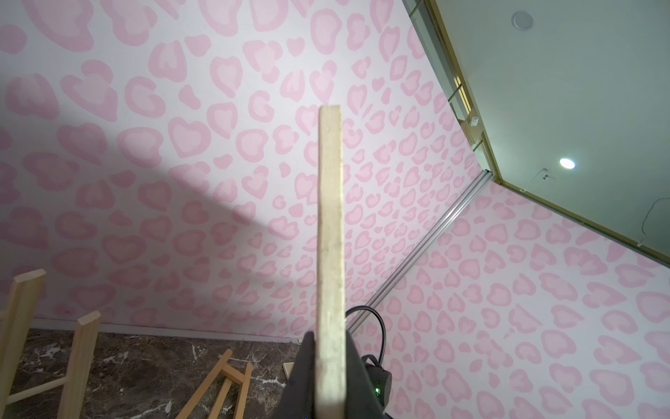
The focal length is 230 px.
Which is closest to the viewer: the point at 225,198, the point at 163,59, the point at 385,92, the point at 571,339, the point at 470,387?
the point at 163,59

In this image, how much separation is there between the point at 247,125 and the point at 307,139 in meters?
0.141

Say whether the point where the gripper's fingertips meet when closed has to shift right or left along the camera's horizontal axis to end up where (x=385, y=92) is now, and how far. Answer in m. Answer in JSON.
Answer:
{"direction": "right", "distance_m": 0.150}

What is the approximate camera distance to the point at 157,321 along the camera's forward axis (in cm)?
61.0

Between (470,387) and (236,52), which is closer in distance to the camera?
(236,52)

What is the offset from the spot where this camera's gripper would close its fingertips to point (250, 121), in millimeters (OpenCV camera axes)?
(-160, -220, 393)

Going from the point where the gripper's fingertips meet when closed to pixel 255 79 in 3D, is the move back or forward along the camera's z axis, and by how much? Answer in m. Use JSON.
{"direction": "forward", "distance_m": 0.359}

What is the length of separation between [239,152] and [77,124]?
0.246 meters

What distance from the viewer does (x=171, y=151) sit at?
1.466 ft

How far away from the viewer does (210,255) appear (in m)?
0.592

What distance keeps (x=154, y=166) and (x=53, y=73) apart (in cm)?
16.7

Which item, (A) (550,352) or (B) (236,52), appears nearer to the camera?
(B) (236,52)

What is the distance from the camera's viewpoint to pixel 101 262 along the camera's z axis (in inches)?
18.94

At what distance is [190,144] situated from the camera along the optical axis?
17.93 inches

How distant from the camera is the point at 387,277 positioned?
3.438 ft

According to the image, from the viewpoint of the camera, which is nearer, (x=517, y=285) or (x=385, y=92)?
(x=385, y=92)

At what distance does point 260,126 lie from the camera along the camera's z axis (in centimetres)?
50.2

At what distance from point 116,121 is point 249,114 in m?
0.216

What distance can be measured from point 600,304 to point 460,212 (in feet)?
1.440

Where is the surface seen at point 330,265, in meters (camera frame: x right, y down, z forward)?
(0.001, 0.016, 0.070)

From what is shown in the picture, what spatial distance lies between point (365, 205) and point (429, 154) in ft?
0.897

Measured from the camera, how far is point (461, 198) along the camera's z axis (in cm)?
97.6

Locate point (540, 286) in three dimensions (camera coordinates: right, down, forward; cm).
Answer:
(65.9, 22.5, 72.4)

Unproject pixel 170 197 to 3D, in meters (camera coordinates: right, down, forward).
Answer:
(-0.324, -0.021, 0.484)

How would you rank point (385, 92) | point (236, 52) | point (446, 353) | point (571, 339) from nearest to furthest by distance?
1. point (236, 52)
2. point (385, 92)
3. point (571, 339)
4. point (446, 353)

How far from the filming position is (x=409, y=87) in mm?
629

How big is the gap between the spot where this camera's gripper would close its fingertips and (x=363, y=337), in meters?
1.078
